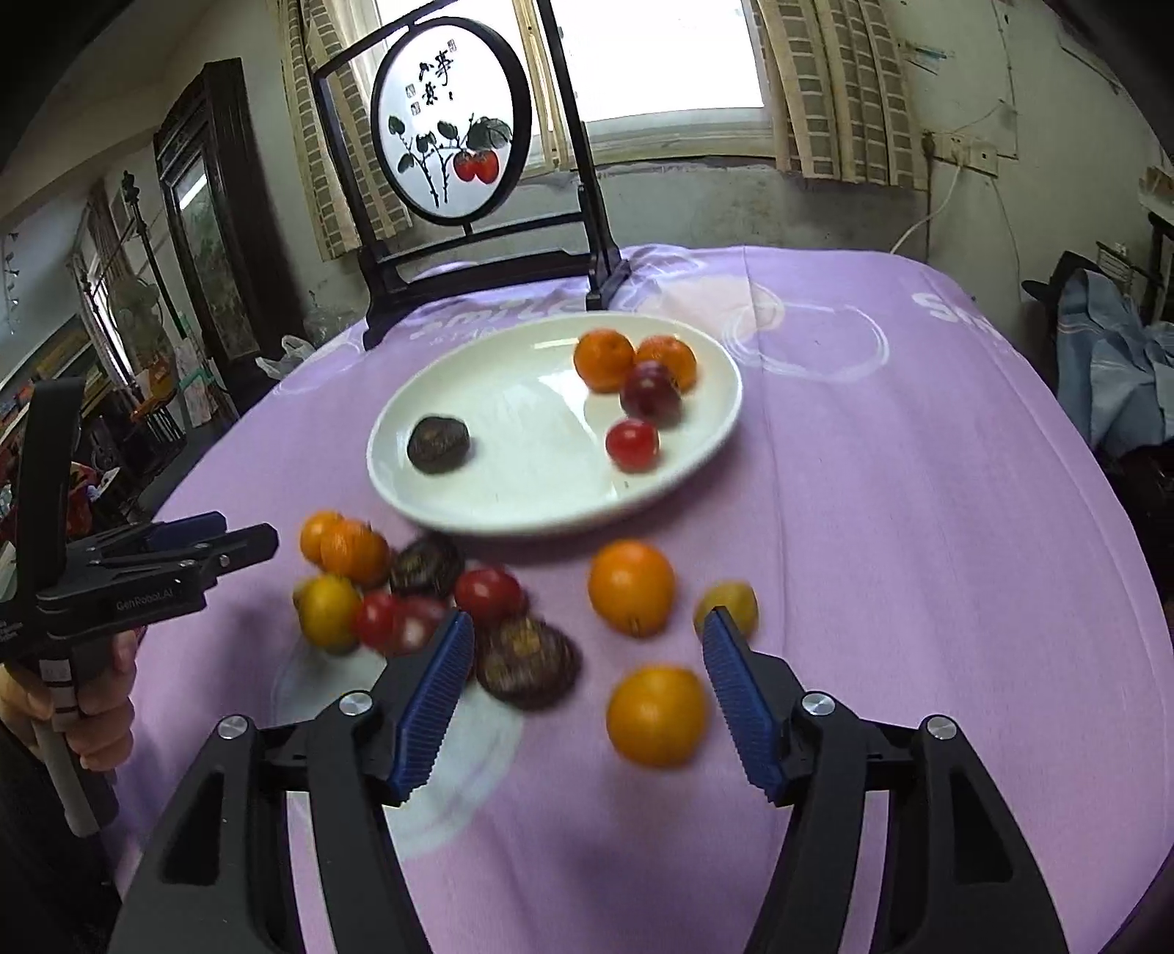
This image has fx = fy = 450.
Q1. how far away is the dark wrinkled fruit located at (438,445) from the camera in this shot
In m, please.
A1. 0.279 metres

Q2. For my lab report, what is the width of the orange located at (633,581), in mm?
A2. 36 millimetres

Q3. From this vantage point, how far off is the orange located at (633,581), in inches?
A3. 7.0 inches

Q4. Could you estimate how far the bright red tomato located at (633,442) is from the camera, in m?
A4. 0.247 metres

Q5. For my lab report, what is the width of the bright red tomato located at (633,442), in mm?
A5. 29 millimetres

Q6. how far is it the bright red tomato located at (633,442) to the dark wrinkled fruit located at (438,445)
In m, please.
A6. 0.126 metres

